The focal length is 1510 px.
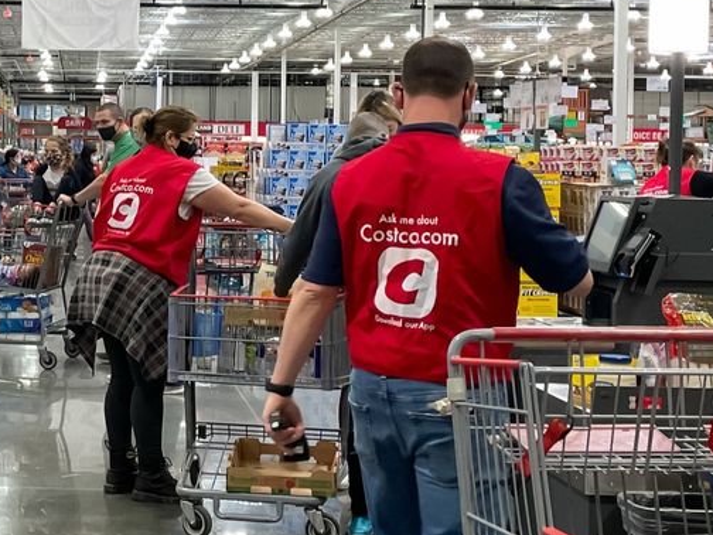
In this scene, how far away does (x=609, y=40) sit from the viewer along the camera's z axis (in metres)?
45.0

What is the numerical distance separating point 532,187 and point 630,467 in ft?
2.83

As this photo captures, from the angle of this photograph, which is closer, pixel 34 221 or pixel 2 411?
pixel 2 411

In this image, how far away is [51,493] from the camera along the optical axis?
652cm

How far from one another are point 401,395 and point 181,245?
3.06 meters

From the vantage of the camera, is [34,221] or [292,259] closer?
[292,259]

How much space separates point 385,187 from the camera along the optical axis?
131 inches

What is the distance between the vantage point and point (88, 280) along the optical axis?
241 inches

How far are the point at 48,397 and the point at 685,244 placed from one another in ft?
17.4

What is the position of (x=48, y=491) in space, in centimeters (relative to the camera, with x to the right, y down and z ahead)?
(-135, 98, 655)

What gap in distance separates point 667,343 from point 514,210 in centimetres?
43

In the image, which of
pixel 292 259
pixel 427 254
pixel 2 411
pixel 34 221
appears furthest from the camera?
pixel 34 221

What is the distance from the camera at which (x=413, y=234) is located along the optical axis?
3.30m

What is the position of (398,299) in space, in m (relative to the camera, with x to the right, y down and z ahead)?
(0.09, 0.07, 3.30)

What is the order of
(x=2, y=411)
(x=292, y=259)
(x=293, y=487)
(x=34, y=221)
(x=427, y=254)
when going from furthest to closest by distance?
(x=34, y=221)
(x=2, y=411)
(x=293, y=487)
(x=292, y=259)
(x=427, y=254)

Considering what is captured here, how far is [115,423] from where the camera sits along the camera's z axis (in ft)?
21.2

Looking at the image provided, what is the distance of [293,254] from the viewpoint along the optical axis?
434 centimetres

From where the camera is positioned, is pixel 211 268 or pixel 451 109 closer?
pixel 451 109

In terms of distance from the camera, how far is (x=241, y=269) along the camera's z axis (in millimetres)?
6964

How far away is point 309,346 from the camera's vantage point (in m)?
3.48

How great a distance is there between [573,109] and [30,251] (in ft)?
85.7

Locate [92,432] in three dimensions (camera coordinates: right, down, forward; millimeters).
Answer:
(-1413, 882, 8026)

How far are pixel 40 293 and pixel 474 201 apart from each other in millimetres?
7614
